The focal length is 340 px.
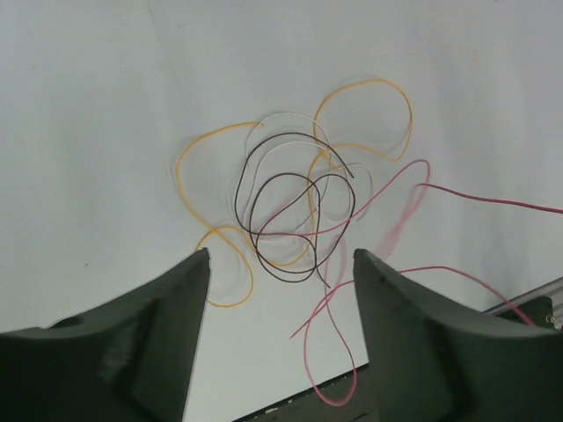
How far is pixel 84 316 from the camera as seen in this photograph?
0.078 m

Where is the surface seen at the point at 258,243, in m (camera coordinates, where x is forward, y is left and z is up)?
(0.392, 0.030, -0.033)

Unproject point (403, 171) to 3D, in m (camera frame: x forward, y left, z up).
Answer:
(0.465, -0.161, 0.057)

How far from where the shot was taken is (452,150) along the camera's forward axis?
0.495 metres

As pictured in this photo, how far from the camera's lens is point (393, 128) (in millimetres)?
455

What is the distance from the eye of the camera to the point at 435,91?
1.571 feet

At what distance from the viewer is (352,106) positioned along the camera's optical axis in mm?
430

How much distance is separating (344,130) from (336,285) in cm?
19.4

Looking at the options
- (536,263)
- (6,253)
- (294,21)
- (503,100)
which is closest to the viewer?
(6,253)

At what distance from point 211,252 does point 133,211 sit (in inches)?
3.55

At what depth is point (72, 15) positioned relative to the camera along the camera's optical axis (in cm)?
31.5

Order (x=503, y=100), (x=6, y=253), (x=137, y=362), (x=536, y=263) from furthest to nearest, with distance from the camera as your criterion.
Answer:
(x=536, y=263), (x=503, y=100), (x=6, y=253), (x=137, y=362)

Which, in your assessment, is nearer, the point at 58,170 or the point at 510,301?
the point at 58,170

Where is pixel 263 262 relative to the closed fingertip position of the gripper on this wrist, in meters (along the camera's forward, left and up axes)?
(0.247, 0.022, -0.038)

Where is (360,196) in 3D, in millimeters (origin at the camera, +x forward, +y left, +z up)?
(440, -97, 22)

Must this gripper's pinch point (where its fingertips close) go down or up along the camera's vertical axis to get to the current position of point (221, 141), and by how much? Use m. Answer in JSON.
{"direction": "up", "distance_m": 0.095}

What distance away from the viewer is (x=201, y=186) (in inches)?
14.39

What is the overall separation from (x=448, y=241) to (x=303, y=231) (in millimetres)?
235

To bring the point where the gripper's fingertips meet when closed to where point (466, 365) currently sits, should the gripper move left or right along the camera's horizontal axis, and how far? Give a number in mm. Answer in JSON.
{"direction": "right", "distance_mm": 32}

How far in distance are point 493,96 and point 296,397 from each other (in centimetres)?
51.8

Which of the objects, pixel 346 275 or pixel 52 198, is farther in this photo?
pixel 346 275

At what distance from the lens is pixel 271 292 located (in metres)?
0.402

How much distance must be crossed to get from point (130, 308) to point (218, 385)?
0.347 m

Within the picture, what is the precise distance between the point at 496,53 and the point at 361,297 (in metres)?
0.563

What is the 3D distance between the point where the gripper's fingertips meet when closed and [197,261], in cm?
3.7

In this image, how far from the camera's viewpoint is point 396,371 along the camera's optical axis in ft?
0.303

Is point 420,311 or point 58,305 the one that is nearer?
point 420,311
